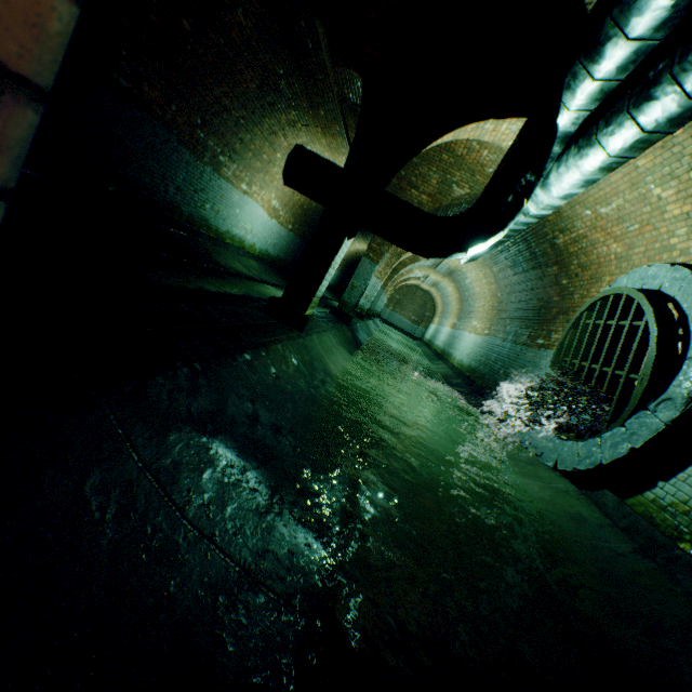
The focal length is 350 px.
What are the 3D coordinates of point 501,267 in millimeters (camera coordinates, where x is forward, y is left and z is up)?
(11961, -5364, 2710)

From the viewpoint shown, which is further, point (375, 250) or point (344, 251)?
point (375, 250)

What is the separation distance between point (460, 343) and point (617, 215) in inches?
442

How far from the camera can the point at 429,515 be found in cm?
291

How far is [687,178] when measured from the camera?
4371 mm

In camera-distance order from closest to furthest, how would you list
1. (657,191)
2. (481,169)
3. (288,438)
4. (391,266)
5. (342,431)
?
(288,438) < (342,431) < (657,191) < (481,169) < (391,266)

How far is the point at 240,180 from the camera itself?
10.5 metres

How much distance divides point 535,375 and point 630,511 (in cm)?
433

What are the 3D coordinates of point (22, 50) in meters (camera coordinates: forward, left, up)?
(0.28, 0.26, 0.24)

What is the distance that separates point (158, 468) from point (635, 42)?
465cm

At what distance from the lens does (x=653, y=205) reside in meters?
5.03

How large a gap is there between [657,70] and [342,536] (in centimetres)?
429

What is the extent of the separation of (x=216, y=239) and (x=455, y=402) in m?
8.64

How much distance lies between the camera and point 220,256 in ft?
35.0

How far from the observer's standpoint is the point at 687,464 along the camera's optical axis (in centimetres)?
370

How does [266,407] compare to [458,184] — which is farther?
[458,184]

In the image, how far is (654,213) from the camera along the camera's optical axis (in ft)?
16.6

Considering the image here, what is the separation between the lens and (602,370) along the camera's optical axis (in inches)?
206

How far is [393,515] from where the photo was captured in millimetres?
2609

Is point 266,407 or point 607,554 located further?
point 607,554

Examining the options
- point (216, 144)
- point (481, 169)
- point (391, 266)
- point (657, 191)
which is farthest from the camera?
point (391, 266)

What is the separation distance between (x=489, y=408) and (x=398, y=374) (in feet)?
7.92

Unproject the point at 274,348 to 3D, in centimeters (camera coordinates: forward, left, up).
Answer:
(335, 70, -3)
